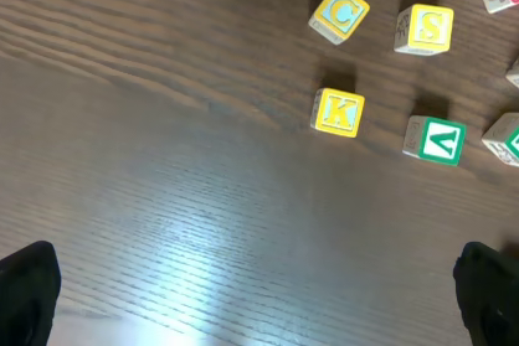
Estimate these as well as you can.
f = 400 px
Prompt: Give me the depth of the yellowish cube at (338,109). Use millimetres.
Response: approximately 285mm

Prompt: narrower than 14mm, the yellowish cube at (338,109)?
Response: no

